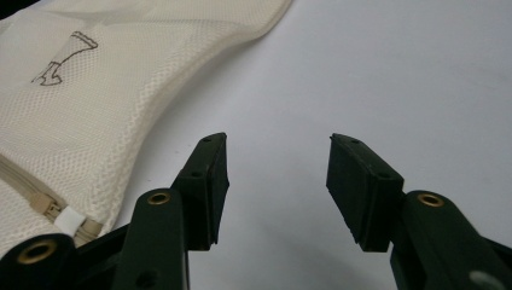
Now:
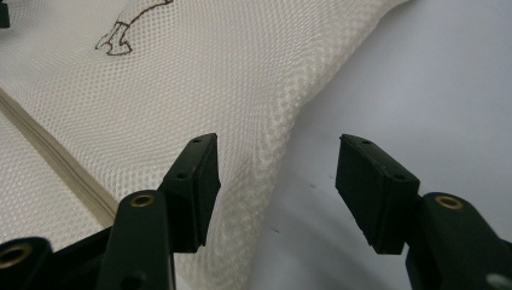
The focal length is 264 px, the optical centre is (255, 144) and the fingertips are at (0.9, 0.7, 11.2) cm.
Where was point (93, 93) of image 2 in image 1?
[25, 112]
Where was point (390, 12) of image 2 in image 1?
[242, 47]
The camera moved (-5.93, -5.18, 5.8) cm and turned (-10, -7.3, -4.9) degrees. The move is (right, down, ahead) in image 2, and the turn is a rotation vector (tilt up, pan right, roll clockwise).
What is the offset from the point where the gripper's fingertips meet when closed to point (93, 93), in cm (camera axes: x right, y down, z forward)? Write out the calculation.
In image 1: (25, 112)
Lens distortion: small
With the camera's turn undone = (25, 112) rotated by (10, 7.3, 4.9) degrees = (76, 52)
Shift in y = 52 − 93 = -41 px
Pixels from centre = 52 − 144 = -92 px
Depth = (focal length × move down − pixels from centre × move ahead) / shift = (264 × (-5.18) − (-92) × 5.8) / (-41) = (-1367.52 − (-533.6)) / (-41) = -833.92 / (-41) = 20.3 cm
Right of the camera ≈ -12.6 cm
Down from the camera ≈ -4.0 cm
Offset = (right, down, depth) − fingertips = (-12.6, -4.0, 20.3) − (0.9, 0.7, 11.2) = (-13.5, -4.7, 9.1) cm
Is that point where the fingertips would close? no
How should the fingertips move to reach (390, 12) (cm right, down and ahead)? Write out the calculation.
In image 1: (242, 47)
Lens distortion: small
With the camera's turn undone = (242, 47) rotated by (10, 7.3, 4.9) degrees = (287, -9)
Shift in x = 287 − 390 = -103 px
Pixels from centre = 287 − 255 = 32 px
Depth = (focal length × move right − pixels from centre × move ahead) / shift = (264 × (-5.93) − 32 × 5.8) / (-103) = (-1565.52 − 185.6) / (-103) = -1751.12 / (-103) = 17.0 cm
Right of the camera ≈ 8.8 cm
Down from the camera ≈ -8.6 cm
Offset = (right, down, depth) − fingertips = (8.8, -8.6, 17.0) − (0.9, 0.7, 11.2) = (7.9, -9.3, 5.8) cm
Is that point where the fingertips would close? no
